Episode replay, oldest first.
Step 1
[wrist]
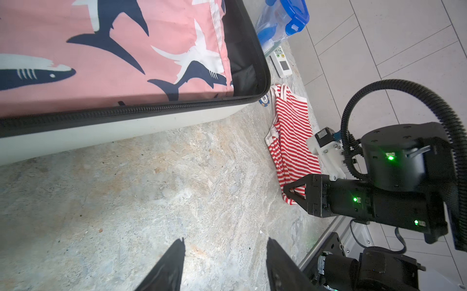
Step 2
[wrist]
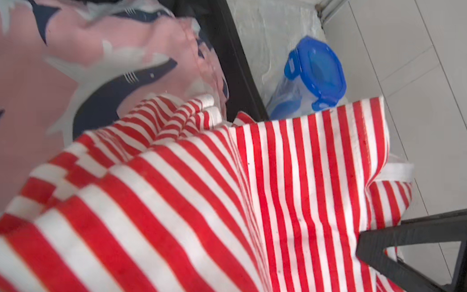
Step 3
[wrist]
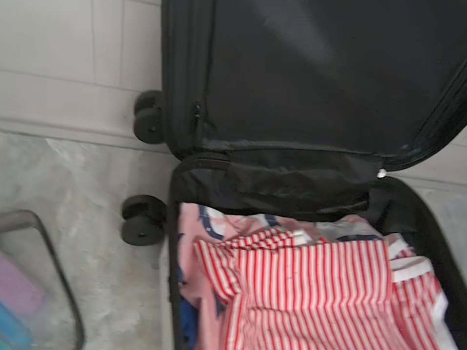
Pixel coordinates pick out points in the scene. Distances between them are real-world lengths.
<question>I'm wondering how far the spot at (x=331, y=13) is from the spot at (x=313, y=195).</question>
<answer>approx. 21.4 cm</answer>
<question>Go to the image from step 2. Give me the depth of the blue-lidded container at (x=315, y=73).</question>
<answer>approx. 37.8 cm</answer>
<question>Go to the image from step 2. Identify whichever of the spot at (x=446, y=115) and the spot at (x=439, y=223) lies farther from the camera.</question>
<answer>the spot at (x=446, y=115)</answer>
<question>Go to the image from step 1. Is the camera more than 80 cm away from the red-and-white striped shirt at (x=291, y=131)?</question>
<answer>no</answer>
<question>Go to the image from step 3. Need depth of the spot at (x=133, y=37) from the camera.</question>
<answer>approx. 43.4 cm</answer>
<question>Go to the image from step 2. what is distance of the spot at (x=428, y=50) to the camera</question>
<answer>approx. 60.7 cm</answer>
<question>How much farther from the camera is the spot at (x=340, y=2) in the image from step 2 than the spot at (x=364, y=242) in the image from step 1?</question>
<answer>22.9 cm</answer>
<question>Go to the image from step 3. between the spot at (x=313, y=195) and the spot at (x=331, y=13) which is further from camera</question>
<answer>the spot at (x=313, y=195)</answer>
